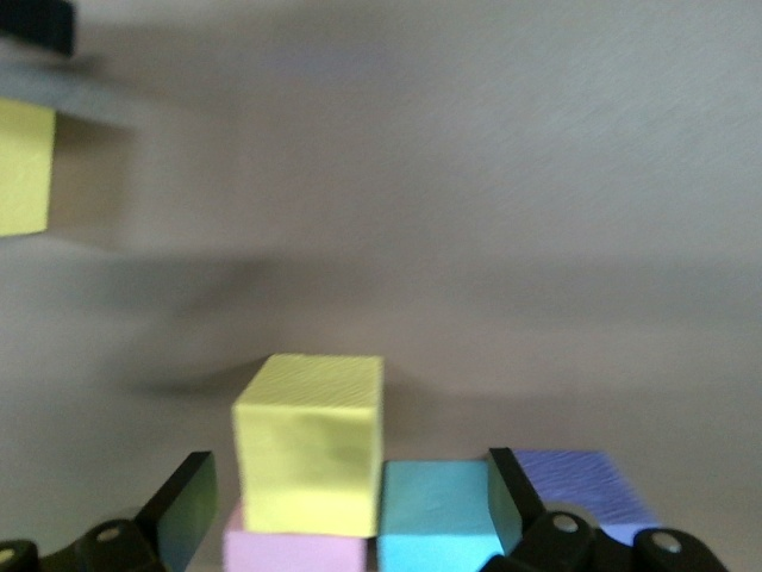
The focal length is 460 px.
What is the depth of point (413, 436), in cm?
26.0
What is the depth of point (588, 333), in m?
0.242
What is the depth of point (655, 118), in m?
0.219
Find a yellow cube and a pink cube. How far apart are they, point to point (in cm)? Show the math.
Yellow cube: at (312, 458), depth ~ 20.1 cm
Pink cube: at (292, 554), depth ~ 21.3 cm
Difference in the image plane ~ 5.1 cm
Depth difference = 21.3 - 20.1 = 1.2 cm
Straight-line distance = sqrt(difference in the image plane**2 + depth difference**2) = sqrt(5.1**2 + 1.2**2) = 5.2 cm
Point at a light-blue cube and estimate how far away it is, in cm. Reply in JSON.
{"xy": [435, 518], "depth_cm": 21.7}
